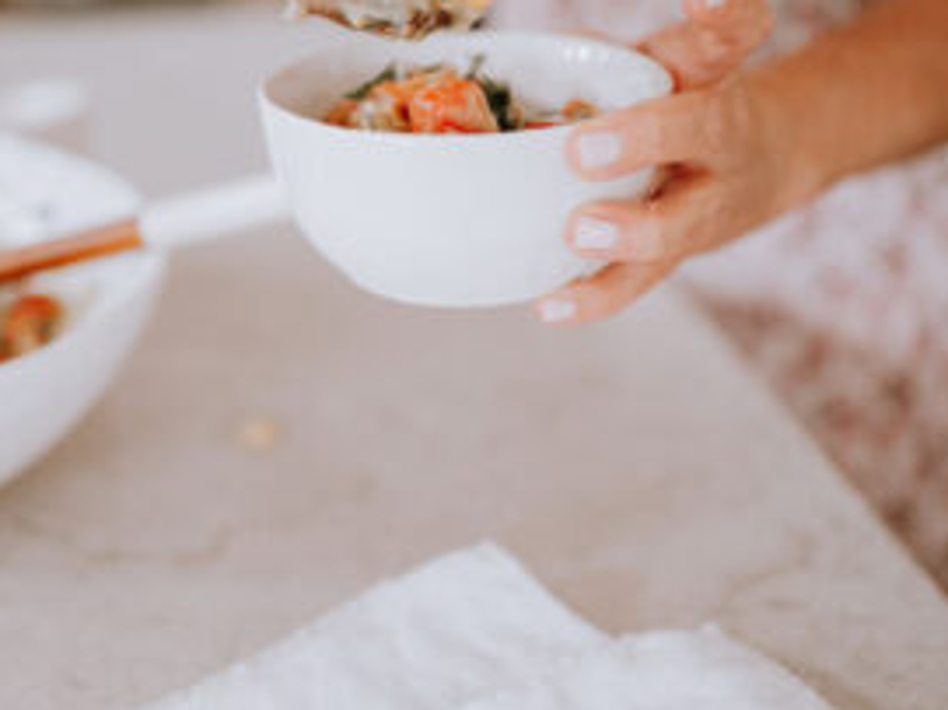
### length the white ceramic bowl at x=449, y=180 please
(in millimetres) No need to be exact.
124 mm

